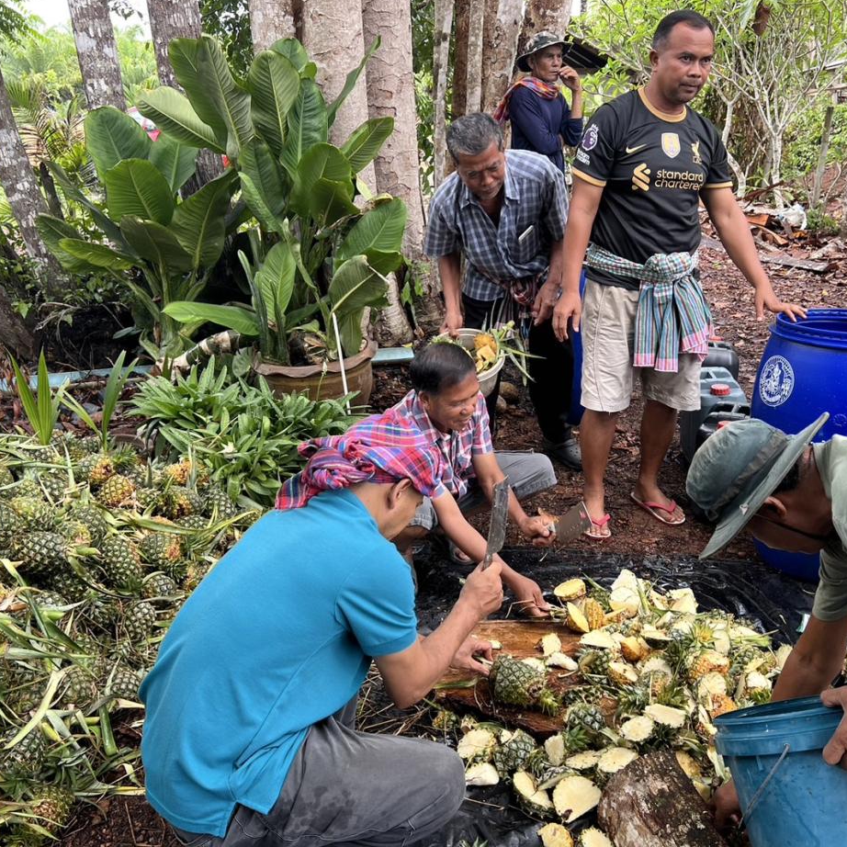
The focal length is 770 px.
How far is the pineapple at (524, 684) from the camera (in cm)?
256.8
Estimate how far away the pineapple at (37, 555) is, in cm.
274.6
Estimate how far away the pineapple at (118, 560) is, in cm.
287.7
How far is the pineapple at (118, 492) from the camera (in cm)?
329.1
